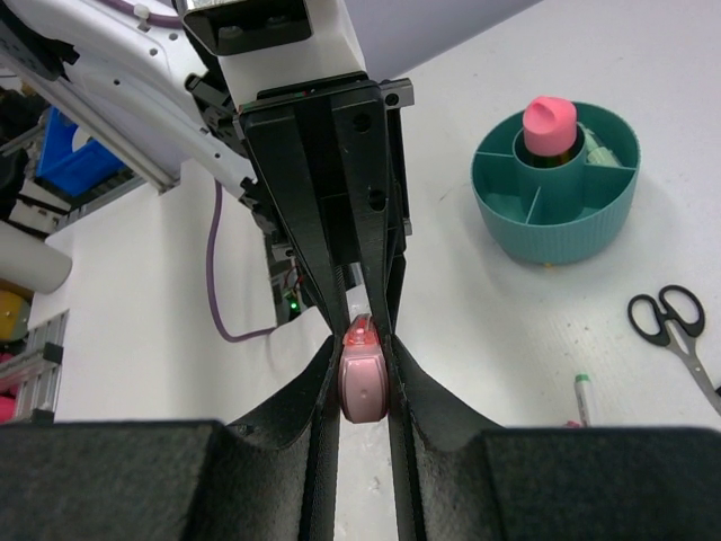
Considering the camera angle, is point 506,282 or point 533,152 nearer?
point 533,152

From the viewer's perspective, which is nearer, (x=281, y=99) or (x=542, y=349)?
(x=281, y=99)

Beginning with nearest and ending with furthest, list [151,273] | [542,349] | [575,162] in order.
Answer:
[575,162]
[542,349]
[151,273]

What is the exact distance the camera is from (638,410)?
37.8cm

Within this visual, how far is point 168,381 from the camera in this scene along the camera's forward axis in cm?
58.7

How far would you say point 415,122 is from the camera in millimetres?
638

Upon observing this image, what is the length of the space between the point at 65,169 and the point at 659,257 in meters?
1.085

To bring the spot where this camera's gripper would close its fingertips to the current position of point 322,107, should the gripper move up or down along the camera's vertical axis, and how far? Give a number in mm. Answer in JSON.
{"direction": "up", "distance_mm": 88}

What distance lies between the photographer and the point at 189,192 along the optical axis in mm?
756

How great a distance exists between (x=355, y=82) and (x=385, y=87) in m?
0.015

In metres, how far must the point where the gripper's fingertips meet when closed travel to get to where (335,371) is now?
0.038

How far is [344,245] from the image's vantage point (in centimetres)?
22.5

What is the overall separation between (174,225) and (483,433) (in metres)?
0.778

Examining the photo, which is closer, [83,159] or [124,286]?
[124,286]

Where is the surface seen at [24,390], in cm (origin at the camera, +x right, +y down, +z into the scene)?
(-54.1, 17.7, 68.6)

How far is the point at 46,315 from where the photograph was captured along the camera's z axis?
2.478 ft

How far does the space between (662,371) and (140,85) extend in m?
0.538

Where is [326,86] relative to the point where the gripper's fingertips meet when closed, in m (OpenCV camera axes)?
(-0.017, -0.099, 0.038)

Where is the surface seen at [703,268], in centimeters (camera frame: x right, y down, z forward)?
(31.1, -0.8, 40.8)

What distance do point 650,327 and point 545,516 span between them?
17.62 inches

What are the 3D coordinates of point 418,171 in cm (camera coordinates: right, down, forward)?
(6.6, -14.1, 59.2)

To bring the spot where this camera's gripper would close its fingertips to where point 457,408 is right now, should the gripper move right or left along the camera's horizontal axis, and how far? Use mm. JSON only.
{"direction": "right", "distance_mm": 18}

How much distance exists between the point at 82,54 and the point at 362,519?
1.624ft

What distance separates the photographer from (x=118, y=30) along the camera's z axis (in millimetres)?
329

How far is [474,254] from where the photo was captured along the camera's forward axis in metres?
0.506

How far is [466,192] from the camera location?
0.547 metres

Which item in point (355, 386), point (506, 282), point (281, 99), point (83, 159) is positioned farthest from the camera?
point (83, 159)
